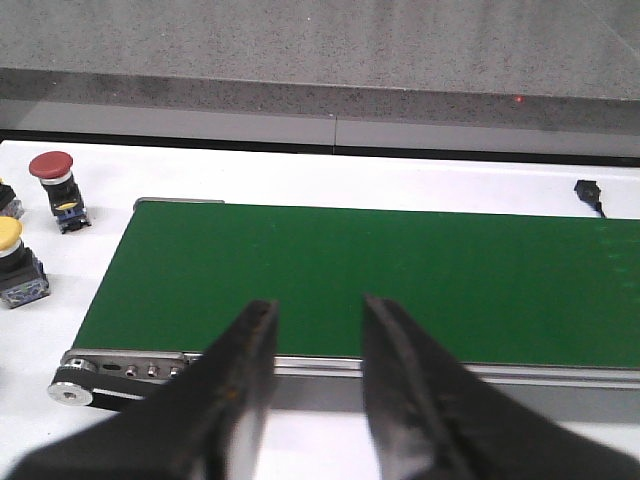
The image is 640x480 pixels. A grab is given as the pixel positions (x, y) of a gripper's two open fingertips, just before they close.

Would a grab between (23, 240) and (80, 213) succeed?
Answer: No

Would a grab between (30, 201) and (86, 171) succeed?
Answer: Yes

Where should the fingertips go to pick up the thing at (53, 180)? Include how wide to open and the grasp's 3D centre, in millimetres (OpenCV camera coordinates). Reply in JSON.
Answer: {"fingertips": [[28, 198], [92, 178]], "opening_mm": 58, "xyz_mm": [-252, -29, 479]}

